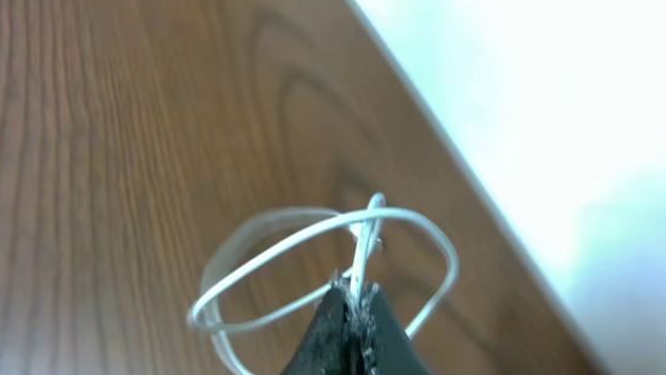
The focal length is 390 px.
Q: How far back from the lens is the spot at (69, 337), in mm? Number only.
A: 239
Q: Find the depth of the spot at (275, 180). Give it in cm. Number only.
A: 30.4
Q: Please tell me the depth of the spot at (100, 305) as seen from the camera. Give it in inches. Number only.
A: 9.8
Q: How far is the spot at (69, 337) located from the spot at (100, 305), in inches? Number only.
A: 0.9
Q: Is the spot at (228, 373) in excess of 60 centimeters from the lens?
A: No
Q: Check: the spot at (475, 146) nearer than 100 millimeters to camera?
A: No
